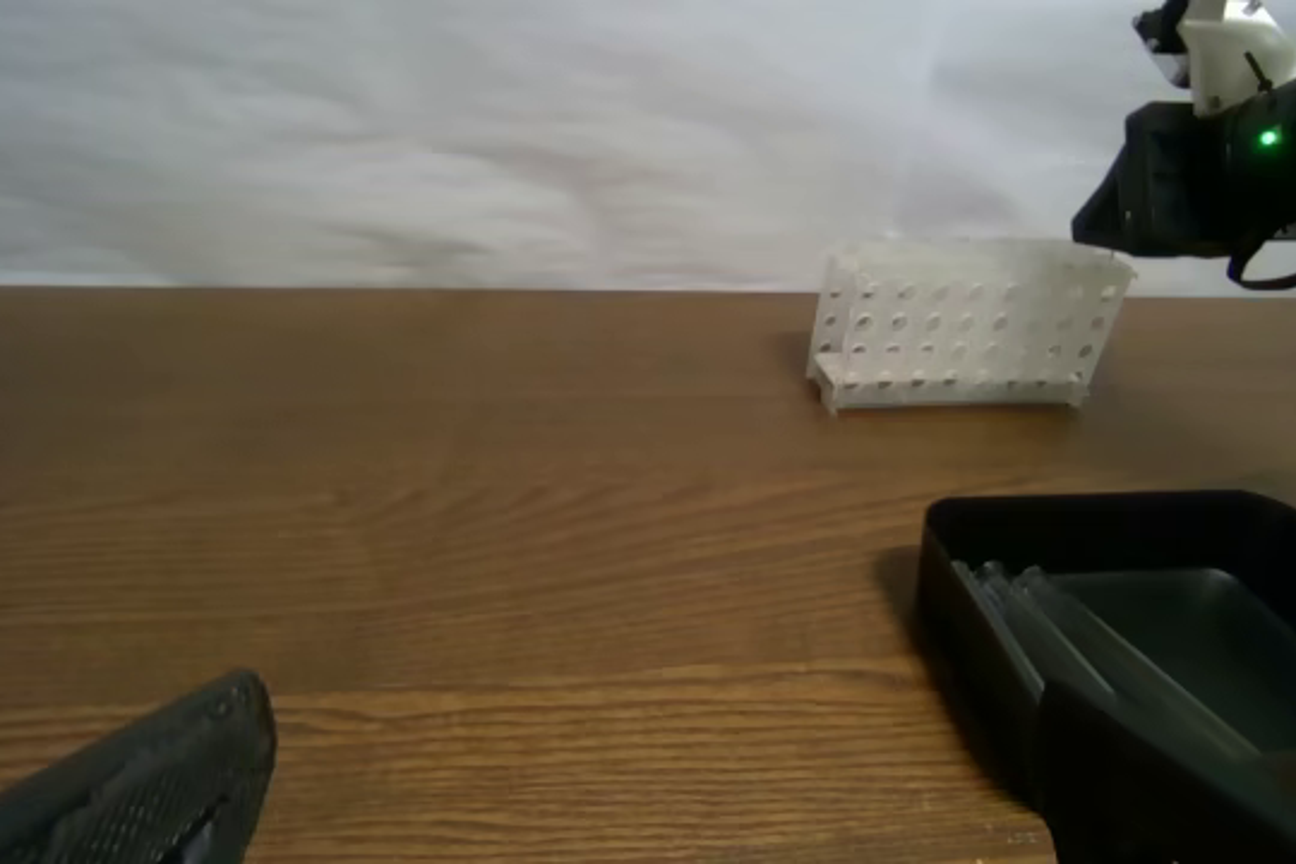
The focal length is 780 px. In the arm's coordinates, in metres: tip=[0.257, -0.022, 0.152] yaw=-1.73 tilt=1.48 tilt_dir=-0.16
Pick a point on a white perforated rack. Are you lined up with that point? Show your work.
White perforated rack: pixel (958, 320)
Where the gripper would land if lowered vertically: below the picture
Error right in the picture ~ 0.178 m
Error up in the picture ~ 0.366 m
Picture right, in the arm's axes = (cos(yaw), sin(yaw)) = (cos(-1.73), sin(-1.73)) = (-0.159, -0.987)
Picture up, in the arm's axes = (-sin(yaw), cos(yaw)) = (0.987, -0.159)
Move = error right * picture right + error up * picture up = 0.178 * (-0.159, -0.987) + 0.366 * (0.987, -0.159) = (0.333, -0.234) m
Goal = tip + move = (0.257, -0.022) + (0.333, -0.234) = (0.590, -0.256) m
Distance to move = sqrt(0.333**2 + (-0.234)**2) = 0.407 m
Lined up (within 0.02 m)? 0.407 >= 0.02, so no
